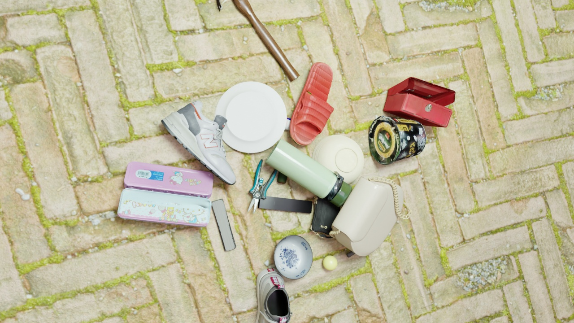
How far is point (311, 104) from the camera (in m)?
1.083
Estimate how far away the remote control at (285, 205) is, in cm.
111.8
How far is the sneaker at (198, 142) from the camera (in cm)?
103.6
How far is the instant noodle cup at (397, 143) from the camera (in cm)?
115.7
